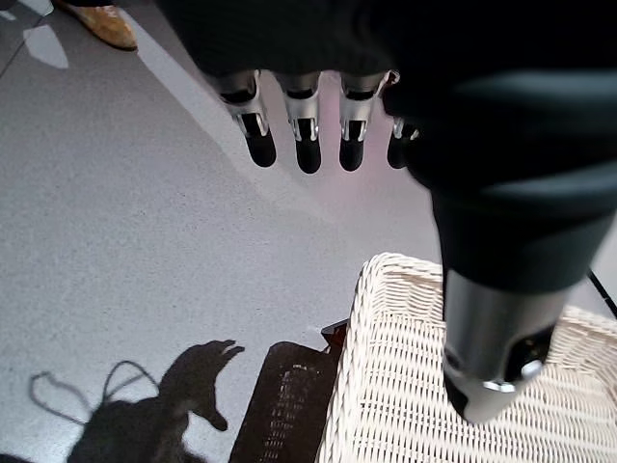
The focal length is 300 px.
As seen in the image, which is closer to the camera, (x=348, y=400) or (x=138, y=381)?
(x=348, y=400)

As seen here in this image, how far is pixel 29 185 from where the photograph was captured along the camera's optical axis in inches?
21.71

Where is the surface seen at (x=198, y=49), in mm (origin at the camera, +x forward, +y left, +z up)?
(73, 28, 48)

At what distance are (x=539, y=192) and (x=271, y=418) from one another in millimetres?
553

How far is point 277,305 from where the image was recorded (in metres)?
0.629

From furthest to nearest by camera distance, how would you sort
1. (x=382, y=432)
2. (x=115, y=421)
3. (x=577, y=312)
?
(x=115, y=421), (x=577, y=312), (x=382, y=432)

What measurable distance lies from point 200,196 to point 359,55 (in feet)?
2.296

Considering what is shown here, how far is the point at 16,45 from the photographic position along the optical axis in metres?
0.722

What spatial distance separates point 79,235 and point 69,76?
0.482 metres

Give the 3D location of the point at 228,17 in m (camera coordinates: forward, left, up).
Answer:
(0.064, 0.018, 0.049)

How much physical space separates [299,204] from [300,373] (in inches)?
17.54

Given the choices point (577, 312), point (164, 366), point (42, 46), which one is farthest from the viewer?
point (42, 46)

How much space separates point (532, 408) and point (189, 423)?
44.5 cm

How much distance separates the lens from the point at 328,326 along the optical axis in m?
0.656

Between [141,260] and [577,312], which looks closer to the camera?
[577,312]

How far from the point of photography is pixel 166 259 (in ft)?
1.907

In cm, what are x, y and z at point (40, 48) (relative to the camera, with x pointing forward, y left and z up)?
(74.8, 69.2, 50.3)

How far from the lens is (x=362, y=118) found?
0.160m

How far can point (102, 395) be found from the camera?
16.95 inches

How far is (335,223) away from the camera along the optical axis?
853mm

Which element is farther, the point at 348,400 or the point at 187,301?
the point at 187,301

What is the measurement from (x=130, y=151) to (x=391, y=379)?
72.9 cm

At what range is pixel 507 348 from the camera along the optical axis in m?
0.069
